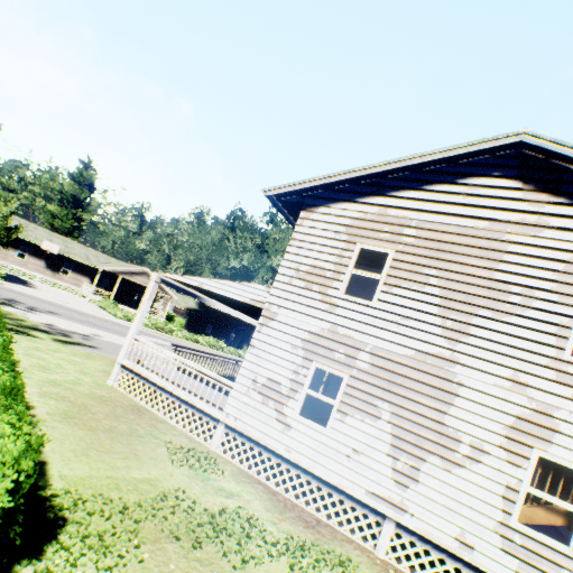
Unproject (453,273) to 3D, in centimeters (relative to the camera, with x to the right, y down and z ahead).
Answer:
(402, -29, 906)

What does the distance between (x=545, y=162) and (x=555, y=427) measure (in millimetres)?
5995

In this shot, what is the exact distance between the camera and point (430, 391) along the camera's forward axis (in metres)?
8.41

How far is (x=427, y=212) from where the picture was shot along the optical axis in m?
9.80

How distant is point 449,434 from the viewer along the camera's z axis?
800cm

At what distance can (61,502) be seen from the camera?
511 cm

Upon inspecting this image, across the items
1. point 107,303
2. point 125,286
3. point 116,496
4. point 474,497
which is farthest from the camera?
point 125,286

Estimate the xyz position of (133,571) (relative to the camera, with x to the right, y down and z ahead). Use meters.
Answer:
(-2.06, 3.86, 4.46)

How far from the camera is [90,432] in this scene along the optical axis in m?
8.03

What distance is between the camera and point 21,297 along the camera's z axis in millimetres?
24951

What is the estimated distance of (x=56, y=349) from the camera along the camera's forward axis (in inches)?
568

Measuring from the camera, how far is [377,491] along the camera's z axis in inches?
321

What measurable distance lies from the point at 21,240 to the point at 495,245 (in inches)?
1919

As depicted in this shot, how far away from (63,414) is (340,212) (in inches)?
364

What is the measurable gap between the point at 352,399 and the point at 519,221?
5.73 metres

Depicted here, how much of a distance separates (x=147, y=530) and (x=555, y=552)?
24.5 ft

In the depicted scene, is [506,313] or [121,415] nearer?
[506,313]

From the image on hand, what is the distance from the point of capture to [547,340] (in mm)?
7890

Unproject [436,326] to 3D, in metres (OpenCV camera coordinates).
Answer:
(3.57, 1.00, 8.81)

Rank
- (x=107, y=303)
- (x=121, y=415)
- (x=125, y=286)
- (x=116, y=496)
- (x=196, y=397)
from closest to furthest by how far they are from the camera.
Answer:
1. (x=116, y=496)
2. (x=121, y=415)
3. (x=196, y=397)
4. (x=107, y=303)
5. (x=125, y=286)

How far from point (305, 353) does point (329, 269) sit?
8.16ft

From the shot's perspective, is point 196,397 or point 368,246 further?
point 196,397

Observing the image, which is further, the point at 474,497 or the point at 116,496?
the point at 474,497
